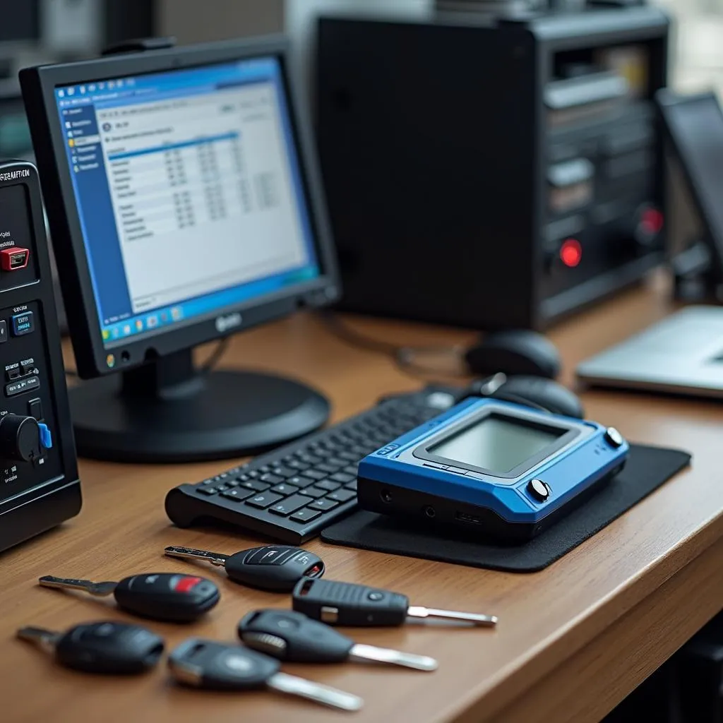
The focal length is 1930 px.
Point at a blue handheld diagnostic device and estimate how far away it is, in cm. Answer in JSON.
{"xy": [490, 470], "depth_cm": 161.2}
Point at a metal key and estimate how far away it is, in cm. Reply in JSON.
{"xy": [368, 605], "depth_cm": 145.9}
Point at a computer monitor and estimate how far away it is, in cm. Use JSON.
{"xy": [179, 241], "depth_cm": 183.3}
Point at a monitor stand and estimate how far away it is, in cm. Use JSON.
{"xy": [190, 412], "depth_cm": 186.0}
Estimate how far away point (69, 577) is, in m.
1.551
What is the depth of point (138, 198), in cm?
178.4
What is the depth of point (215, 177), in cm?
188.0
